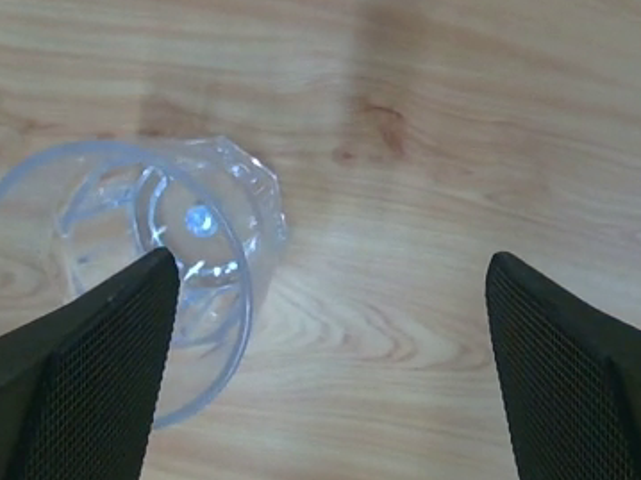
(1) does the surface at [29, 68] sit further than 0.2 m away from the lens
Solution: Yes.
